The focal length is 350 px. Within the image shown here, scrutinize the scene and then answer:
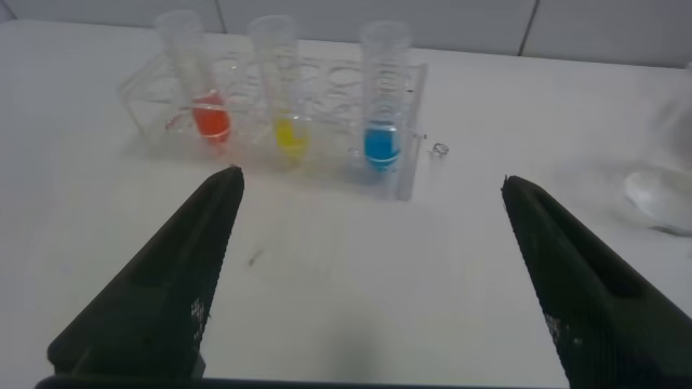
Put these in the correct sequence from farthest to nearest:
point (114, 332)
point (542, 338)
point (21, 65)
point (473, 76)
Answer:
point (21, 65) → point (473, 76) → point (542, 338) → point (114, 332)

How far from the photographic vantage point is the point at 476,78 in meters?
0.396

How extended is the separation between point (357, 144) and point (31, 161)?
0.315 m

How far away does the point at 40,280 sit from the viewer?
0.814 ft

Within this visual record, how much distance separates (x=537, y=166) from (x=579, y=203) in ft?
0.149

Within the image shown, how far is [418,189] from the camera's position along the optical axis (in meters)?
0.288

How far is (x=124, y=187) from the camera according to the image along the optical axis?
1.004 ft

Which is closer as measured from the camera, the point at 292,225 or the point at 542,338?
the point at 542,338

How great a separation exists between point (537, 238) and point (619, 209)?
0.228m

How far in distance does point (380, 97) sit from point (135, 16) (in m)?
0.479

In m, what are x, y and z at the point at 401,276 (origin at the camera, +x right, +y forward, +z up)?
(0.040, 0.238, -0.053)

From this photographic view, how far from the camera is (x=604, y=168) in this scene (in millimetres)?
296

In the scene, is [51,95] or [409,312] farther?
[51,95]

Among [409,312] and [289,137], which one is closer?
[409,312]

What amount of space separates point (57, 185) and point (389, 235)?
0.298 m

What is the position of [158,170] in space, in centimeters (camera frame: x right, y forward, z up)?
(-16.9, 31.9, 2.6)

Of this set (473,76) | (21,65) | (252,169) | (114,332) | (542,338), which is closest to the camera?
(114,332)

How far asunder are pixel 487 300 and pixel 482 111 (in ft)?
0.684

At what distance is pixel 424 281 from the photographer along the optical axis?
0.768ft

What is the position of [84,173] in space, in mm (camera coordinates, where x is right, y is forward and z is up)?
(-238, 320, 23)

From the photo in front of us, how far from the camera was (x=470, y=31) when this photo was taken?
0.418 m

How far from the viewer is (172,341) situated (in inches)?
2.88

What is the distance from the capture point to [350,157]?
0.312 metres
